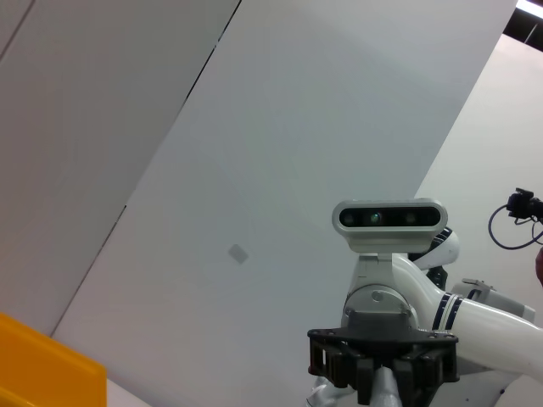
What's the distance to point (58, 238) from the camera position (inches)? 27.2 in
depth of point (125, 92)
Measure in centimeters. 66.0 cm
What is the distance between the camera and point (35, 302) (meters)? 0.726 m
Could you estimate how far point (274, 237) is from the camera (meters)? 0.823 m
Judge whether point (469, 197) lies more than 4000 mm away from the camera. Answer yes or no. No
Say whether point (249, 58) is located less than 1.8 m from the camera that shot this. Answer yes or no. Yes
